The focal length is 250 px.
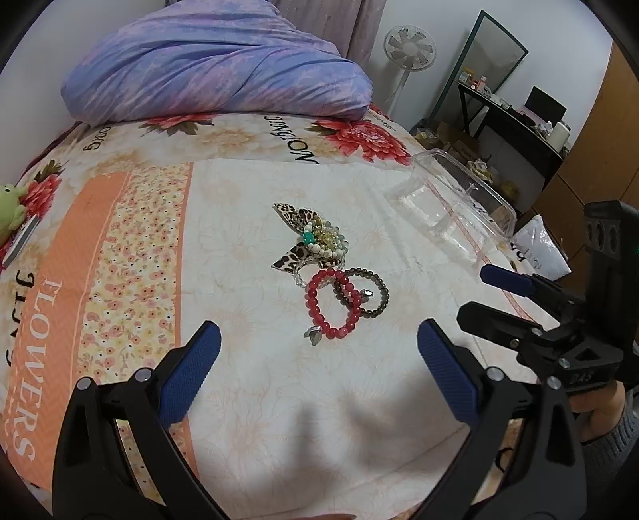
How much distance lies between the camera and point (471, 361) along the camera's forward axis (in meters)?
0.066

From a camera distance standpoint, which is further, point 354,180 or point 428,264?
point 354,180

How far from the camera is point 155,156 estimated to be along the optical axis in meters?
0.334

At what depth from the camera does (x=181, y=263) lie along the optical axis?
0.234 meters

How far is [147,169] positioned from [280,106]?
37.5 centimetres

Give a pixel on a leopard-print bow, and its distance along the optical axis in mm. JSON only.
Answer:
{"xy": [316, 238], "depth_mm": 290}

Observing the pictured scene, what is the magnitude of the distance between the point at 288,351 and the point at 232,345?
0.051 meters

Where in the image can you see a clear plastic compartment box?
[459, 200]

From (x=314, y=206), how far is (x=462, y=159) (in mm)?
1654

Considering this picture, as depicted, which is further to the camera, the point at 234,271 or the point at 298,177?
the point at 298,177

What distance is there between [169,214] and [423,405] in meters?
0.359

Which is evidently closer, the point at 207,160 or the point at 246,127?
the point at 207,160

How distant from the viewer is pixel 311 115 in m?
0.576

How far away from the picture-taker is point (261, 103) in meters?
0.504

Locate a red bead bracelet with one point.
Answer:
(328, 301)

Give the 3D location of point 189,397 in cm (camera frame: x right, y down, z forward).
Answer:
(-4.8, 5.1, 7.1)

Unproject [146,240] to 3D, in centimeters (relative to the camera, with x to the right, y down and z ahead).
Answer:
(-20.0, -2.1, 23.6)

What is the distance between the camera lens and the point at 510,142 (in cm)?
136.6

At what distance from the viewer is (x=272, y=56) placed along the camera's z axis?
0.461m

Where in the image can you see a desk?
(510,120)

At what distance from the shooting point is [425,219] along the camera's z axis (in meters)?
0.393

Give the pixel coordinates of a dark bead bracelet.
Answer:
(366,292)

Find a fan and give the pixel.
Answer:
(407, 44)
